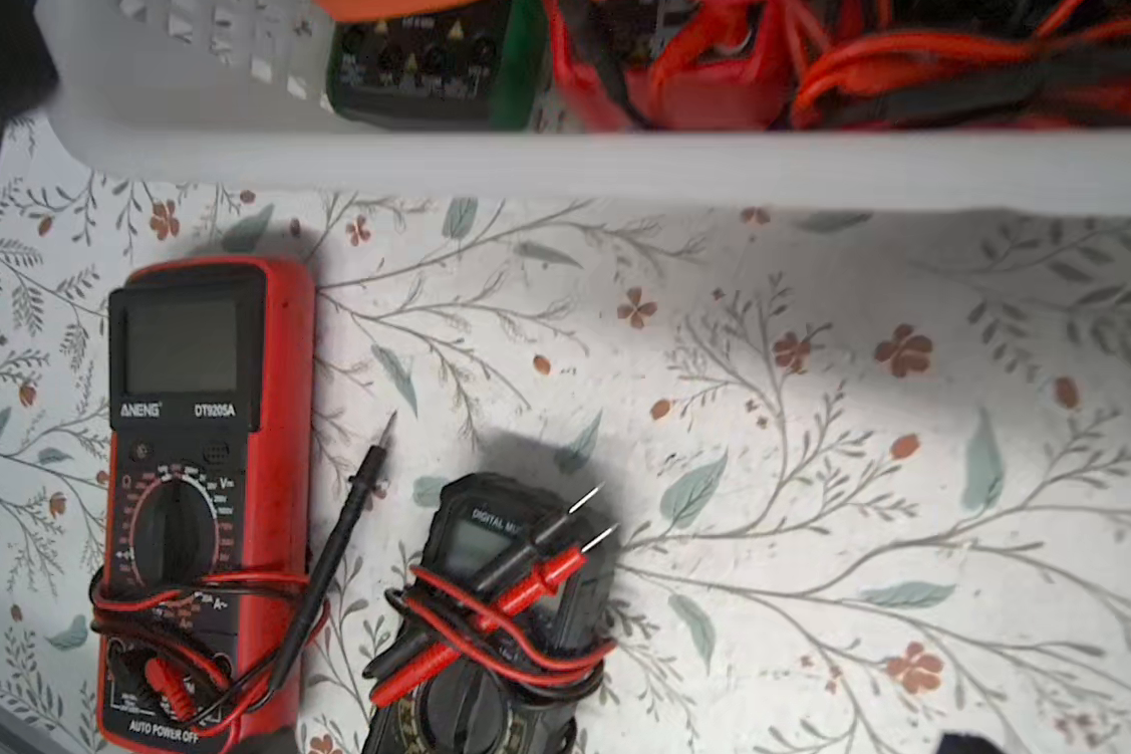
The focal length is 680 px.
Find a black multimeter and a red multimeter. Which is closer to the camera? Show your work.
Black multimeter: pixel (472, 731), depth ≈ 23.0 cm
Red multimeter: pixel (211, 325), depth ≈ 27.2 cm
Comparison: 23.0 < 27.2
Closer: black multimeter
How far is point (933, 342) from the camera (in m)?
0.23
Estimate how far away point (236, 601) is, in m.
0.26
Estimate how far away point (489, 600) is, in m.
0.23
